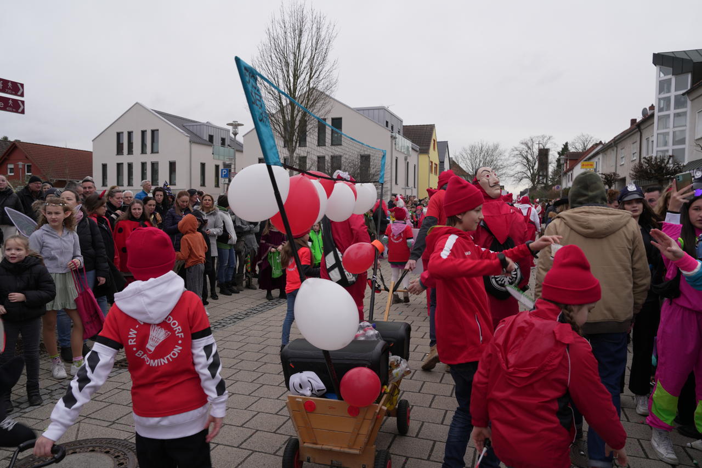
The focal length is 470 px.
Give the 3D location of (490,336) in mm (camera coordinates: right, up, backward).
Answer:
(888, -655, -2979)

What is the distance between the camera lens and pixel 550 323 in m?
2.08

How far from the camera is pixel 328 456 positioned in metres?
2.93

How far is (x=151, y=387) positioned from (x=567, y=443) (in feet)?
6.44

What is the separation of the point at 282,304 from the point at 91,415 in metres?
4.83

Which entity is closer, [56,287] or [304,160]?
[304,160]

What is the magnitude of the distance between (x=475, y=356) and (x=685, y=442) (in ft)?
7.07

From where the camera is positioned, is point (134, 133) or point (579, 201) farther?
point (134, 133)

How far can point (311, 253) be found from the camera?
601 centimetres

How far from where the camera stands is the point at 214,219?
29.8 ft

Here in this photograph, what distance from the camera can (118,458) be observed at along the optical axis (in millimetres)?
3418

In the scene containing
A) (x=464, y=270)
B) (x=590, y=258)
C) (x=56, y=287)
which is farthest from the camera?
(x=56, y=287)

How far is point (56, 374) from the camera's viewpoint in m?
4.95

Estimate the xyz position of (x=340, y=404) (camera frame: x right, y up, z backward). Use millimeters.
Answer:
(-61, -1023, -2805)

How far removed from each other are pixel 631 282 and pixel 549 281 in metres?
1.45

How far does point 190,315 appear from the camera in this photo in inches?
91.9

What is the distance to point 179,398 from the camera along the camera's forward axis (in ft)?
7.45

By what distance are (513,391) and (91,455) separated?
3107mm

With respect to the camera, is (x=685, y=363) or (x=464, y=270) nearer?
(x=464, y=270)

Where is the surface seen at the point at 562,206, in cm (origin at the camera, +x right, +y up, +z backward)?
(382, 50, -840)

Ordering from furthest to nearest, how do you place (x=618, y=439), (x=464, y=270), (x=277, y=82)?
(x=277, y=82)
(x=464, y=270)
(x=618, y=439)

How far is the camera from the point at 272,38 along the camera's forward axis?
2028cm

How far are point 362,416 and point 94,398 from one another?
3060 mm
